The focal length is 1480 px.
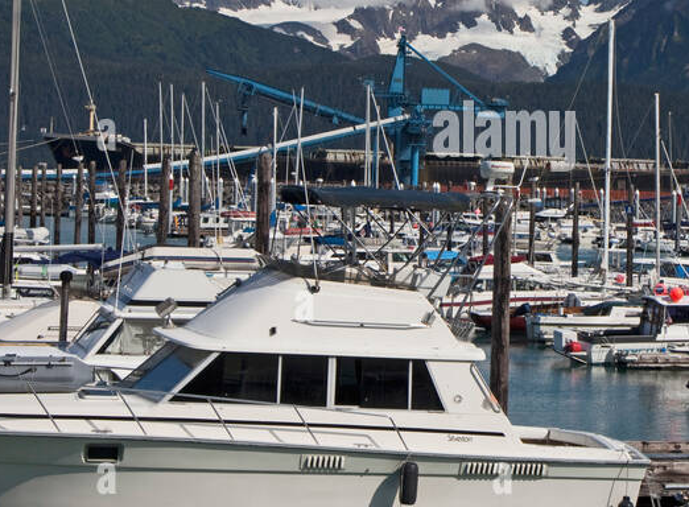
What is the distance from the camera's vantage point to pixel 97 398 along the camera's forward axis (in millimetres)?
18540

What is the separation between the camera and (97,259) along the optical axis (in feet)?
171

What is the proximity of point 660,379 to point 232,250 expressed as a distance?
1556 centimetres

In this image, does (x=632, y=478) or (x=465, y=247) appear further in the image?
(x=465, y=247)

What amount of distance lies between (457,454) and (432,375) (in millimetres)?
1129

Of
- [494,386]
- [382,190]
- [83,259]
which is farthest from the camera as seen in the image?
[83,259]

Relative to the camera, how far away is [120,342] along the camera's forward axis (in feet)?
82.5

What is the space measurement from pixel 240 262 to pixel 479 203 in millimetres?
6900

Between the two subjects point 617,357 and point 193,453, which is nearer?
point 193,453

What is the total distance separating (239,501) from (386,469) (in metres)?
1.78

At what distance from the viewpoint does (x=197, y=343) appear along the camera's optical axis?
1853 centimetres

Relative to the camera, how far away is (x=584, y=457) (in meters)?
18.6

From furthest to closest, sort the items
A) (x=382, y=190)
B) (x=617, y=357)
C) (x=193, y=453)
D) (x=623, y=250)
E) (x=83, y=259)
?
(x=623, y=250), (x=83, y=259), (x=617, y=357), (x=382, y=190), (x=193, y=453)

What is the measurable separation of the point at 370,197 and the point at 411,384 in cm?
342

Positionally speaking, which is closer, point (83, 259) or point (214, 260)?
point (214, 260)

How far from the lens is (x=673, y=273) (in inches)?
2523

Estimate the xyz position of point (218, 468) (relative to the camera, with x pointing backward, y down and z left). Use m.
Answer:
(-17.92, 2.54, 1.47)

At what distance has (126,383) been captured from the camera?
18.9m

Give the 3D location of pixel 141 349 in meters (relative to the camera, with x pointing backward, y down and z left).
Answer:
(-25.21, 1.58, 3.34)

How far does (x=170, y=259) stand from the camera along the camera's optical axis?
28620 mm

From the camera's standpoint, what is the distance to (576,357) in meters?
43.9

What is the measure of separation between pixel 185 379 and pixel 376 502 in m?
2.77

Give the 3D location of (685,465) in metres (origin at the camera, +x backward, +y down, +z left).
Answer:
(-22.70, 3.30, -5.29)
